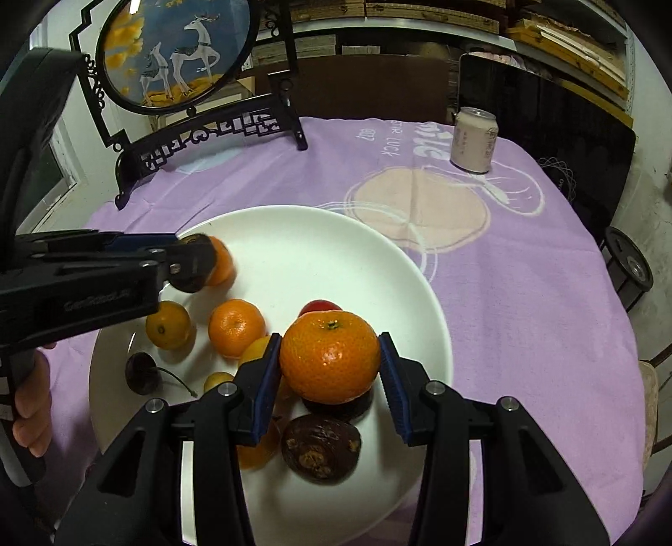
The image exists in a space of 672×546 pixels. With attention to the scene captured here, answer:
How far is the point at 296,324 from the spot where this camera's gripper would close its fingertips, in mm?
27

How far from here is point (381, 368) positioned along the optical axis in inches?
4.17

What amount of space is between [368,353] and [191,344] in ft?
0.459

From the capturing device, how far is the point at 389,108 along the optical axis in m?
0.863

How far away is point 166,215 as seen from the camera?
0.307 m

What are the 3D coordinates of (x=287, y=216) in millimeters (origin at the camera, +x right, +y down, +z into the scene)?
(-40, -50, 218)

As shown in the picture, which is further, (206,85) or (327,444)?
(206,85)

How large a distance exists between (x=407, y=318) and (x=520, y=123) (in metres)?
2.569

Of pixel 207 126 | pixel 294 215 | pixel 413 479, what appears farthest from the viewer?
pixel 207 126

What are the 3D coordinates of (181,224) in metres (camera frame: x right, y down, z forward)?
(-0.185, -0.061, 0.274)

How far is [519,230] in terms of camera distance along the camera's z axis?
0.222 meters

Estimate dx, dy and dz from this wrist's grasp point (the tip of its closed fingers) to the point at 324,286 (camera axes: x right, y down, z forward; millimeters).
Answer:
(-7, -27, 64)

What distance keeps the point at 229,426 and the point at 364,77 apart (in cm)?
111.0

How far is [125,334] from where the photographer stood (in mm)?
161

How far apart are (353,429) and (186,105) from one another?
1.680 feet

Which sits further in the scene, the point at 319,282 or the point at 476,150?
the point at 476,150

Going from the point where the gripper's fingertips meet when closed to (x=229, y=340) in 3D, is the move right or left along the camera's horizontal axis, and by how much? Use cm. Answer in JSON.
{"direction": "left", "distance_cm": 6.4}

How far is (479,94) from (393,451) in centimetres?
325.9

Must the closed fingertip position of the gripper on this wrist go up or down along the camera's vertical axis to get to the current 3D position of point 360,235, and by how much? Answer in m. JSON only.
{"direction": "up", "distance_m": 0.066}

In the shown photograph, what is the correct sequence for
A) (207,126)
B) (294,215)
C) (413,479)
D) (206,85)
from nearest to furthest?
(413,479) → (294,215) → (206,85) → (207,126)

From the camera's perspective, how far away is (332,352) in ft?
0.322

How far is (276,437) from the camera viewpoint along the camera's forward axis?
0.116 metres

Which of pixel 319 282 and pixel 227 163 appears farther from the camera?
pixel 227 163

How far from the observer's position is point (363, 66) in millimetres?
765

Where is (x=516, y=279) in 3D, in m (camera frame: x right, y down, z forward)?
(0.159, 0.005, 0.184)

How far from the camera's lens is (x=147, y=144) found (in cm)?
36.0

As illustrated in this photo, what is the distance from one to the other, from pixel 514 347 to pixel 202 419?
190mm
